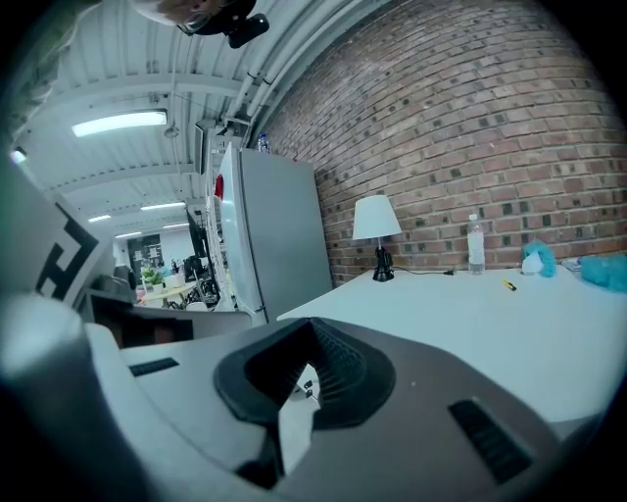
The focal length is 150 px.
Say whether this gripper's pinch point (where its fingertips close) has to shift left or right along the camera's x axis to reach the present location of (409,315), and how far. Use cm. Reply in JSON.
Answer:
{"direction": "right", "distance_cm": 26.6}

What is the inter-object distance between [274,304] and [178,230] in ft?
20.117

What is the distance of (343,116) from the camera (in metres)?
0.741

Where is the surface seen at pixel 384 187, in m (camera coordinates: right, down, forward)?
(0.371, -0.302, 0.673)

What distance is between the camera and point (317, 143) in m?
0.949

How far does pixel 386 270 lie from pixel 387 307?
0.253 meters

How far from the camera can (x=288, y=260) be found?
78.9 cm

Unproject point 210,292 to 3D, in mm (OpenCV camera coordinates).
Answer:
(-2356, 1056, 2998)

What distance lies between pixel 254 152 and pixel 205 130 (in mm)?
1625

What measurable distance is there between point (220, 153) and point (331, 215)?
3.707 ft

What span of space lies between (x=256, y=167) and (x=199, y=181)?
3.564 metres

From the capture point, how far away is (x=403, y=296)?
0.428 metres

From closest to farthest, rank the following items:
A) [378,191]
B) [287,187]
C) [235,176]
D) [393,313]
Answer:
[393,313]
[235,176]
[378,191]
[287,187]

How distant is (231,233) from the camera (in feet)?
2.431

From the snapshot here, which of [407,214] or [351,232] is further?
[351,232]

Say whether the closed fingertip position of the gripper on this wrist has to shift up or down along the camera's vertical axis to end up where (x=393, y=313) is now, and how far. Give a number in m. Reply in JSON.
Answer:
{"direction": "down", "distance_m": 0.128}

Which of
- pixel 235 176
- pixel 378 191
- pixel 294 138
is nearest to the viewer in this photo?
pixel 235 176

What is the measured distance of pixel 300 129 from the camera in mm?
1062

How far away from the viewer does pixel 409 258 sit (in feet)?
2.078

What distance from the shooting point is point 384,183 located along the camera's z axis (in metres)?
0.668

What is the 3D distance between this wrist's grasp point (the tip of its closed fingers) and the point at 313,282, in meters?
0.800

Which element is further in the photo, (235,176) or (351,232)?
(351,232)

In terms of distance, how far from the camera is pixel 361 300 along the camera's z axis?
18.70 inches

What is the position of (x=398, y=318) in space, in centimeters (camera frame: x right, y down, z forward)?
(22.5, 18.2, 32.9)

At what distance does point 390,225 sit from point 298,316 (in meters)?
0.475

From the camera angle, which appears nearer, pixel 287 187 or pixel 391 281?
pixel 391 281

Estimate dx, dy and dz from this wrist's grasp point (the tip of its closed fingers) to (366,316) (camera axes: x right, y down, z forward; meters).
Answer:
(0.163, 0.138, 0.270)
